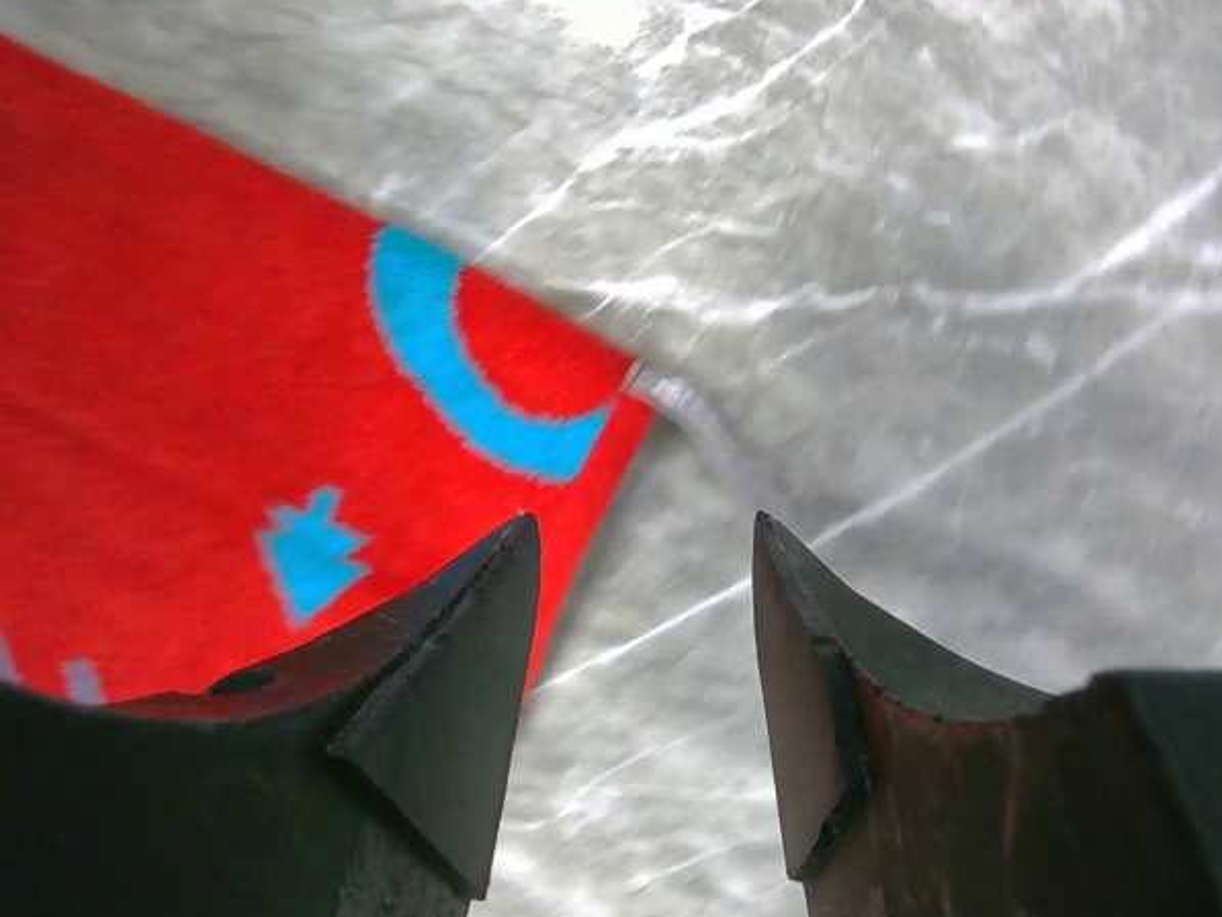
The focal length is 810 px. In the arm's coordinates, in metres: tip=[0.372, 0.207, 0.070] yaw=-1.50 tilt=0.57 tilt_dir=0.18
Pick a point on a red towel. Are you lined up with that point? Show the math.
Red towel: pixel (271, 408)
Going straight down, the gripper lands at: (666, 446)
Error right in the image ≈ -0.096 m
Error up in the image ≈ 0.010 m
Image right, in the arm's axes = (cos(yaw), sin(yaw)) = (cos(-1.50), sin(-1.50)) = (0.071, -0.997)
Image up, in the arm's axes = (-sin(yaw), cos(yaw)) = (0.997, 0.071)
Move = error right · image right + error up · image up = -0.096 · (0.071, -0.997) + 0.010 · (0.997, 0.071) = (0.003, 0.096) m
New position = tip + move = (0.372, 0.207) + (0.003, 0.096) = (0.375, 0.303) m
Distance to move = √(0.003² + 0.096²) = 0.096 m
Lined up (within 0.02 m)? 0.096 ≥ 0.02, so no
